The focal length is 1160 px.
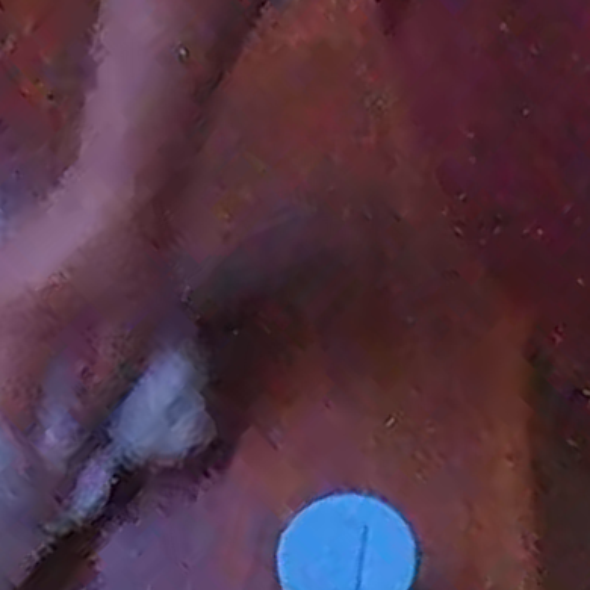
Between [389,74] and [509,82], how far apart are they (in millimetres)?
50

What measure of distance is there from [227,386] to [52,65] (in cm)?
15.0

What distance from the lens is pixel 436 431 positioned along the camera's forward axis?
1.642ft

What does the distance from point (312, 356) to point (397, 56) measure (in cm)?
13.2

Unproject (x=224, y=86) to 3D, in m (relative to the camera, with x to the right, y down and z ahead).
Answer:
(-0.029, -0.085, 0.492)

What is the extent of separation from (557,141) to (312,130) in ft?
0.339

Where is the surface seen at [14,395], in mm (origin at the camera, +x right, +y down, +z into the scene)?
(-118, 43, 492)

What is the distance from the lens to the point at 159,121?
19.32 inches

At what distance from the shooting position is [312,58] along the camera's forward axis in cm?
49.3

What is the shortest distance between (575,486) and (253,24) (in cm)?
23.5

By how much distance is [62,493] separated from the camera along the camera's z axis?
494mm

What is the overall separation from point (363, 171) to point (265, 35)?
6.9 centimetres

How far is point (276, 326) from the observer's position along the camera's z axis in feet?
1.659

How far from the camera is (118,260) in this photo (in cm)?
49.5

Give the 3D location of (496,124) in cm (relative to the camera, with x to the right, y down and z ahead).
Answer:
(8.6, -7.2, 49.4)

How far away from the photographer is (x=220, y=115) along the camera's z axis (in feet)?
1.619

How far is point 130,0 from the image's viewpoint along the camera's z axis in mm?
476

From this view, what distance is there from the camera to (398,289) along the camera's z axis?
504 mm
